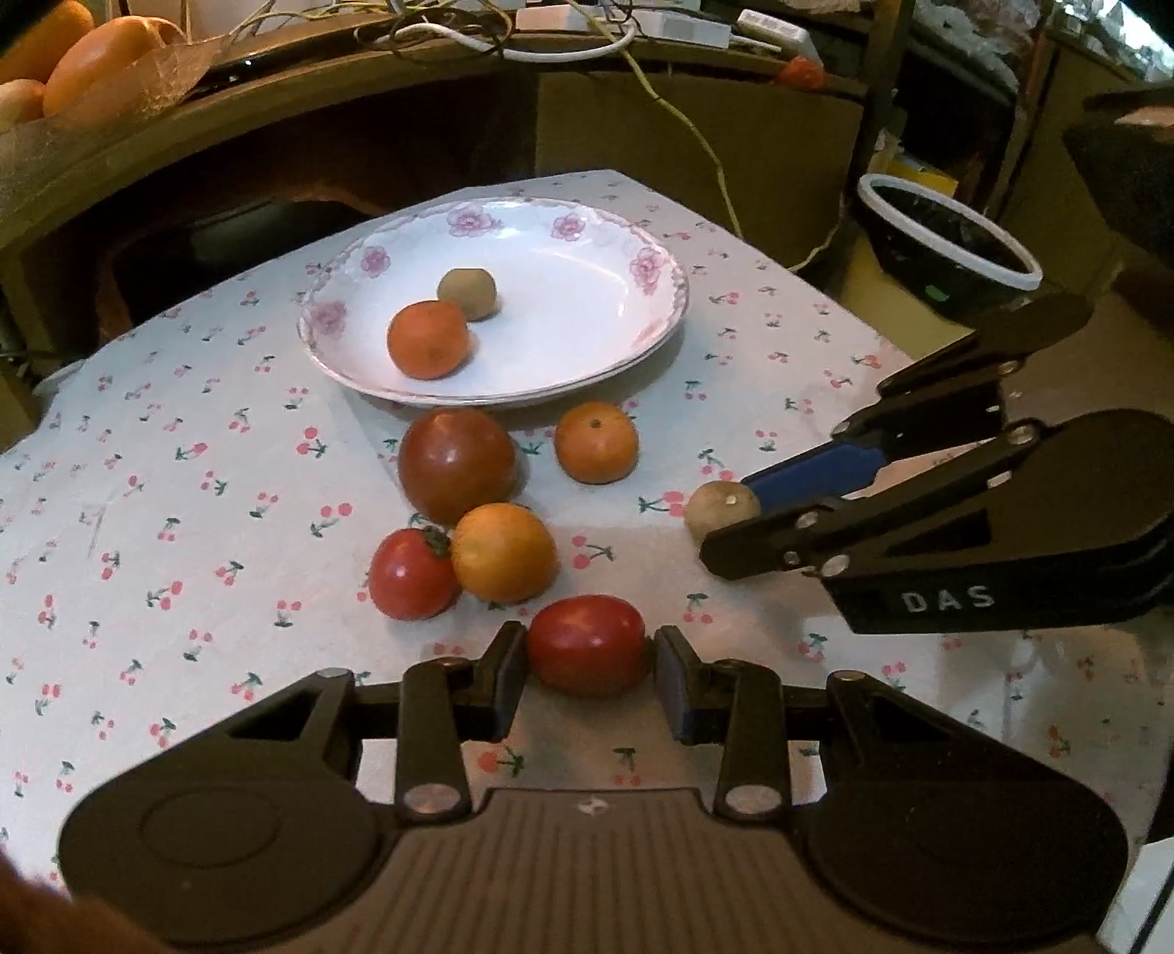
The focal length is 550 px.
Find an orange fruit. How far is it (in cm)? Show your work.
Pixel: (503, 551)
Opposite edges: (487, 504), (519, 601)
Apparent span = sqrt((519 - 487)^2 + (601 - 504)^2) = 102 px
Physical span: about 3.2 cm
Distance from the camera = focal length * physical span / apparent span = 550 * 3.2 / 102 = 17.3 cm
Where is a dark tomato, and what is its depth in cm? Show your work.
Pixel: (585, 643)
Opposite edges: (582, 595), (592, 696)
Apparent span = sqrt((592 - 582)^2 + (696 - 595)^2) = 101 px
Physical span: about 2.8 cm
Distance from the camera = focal length * physical span / apparent span = 550 * 2.8 / 101 = 15.2 cm
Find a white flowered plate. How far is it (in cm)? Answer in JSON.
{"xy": [588, 293], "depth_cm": 27.3}
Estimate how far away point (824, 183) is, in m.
0.539
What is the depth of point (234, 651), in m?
0.159
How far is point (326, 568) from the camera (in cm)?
18.3
